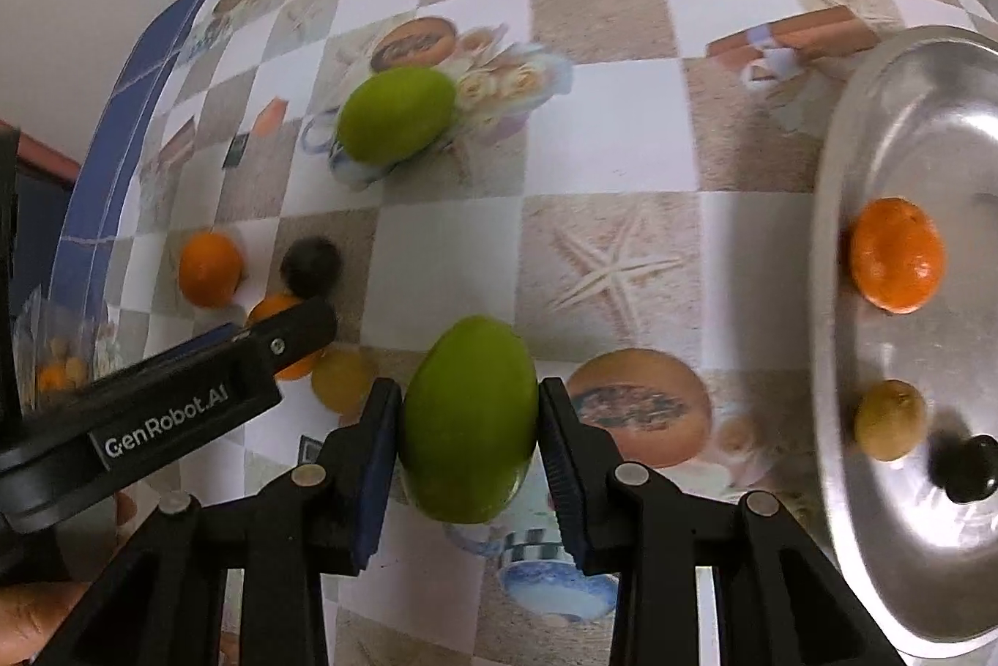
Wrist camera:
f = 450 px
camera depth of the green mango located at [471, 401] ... 10.1 centimetres
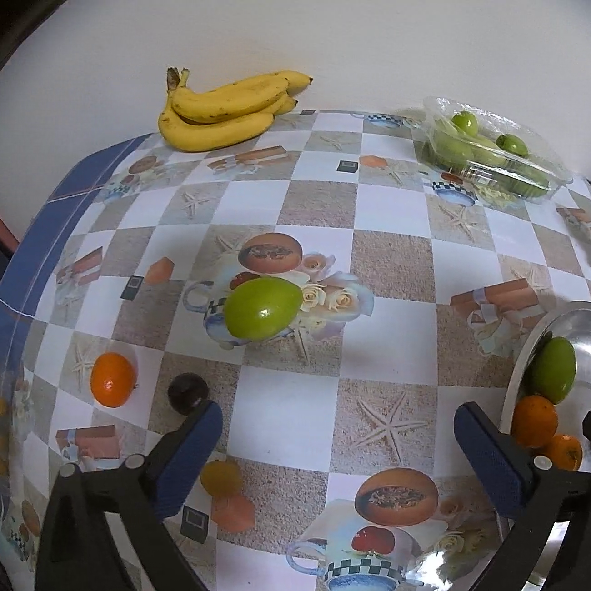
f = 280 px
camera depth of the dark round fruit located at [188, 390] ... 14.9 centimetres
